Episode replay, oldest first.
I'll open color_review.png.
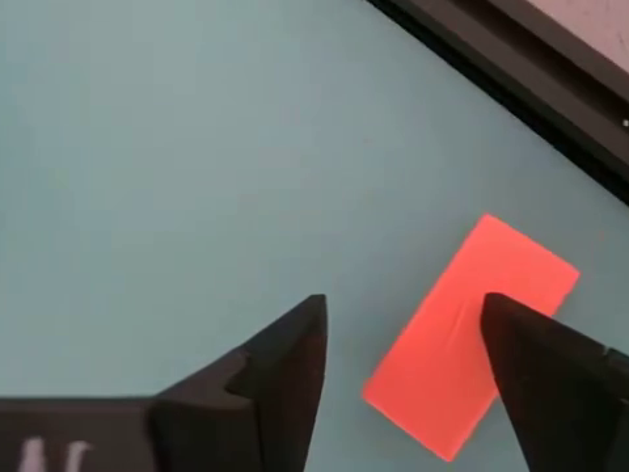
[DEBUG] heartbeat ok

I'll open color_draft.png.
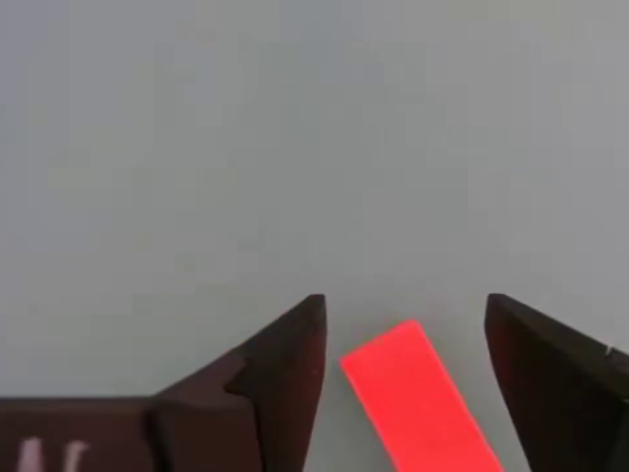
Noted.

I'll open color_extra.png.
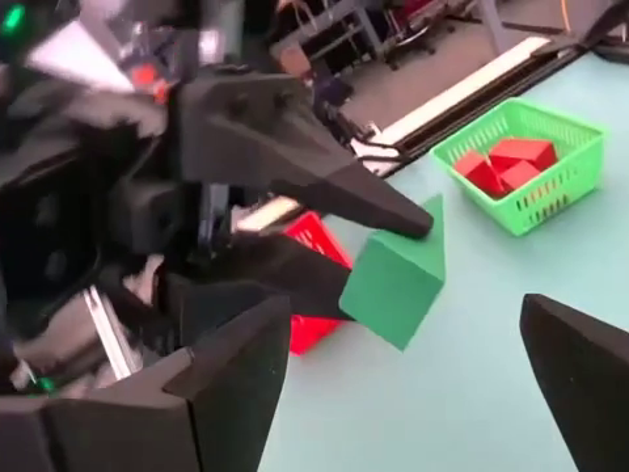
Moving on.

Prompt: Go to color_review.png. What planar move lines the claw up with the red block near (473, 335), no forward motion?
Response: Approximately 16mm right and 3mm down.

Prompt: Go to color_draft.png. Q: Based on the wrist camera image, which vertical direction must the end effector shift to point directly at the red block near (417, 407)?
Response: Down from the camera's view.

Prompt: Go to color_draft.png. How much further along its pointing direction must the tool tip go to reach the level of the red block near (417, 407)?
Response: About 9mm along the axis.

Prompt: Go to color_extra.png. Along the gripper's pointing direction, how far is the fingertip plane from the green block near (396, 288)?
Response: 19mm.

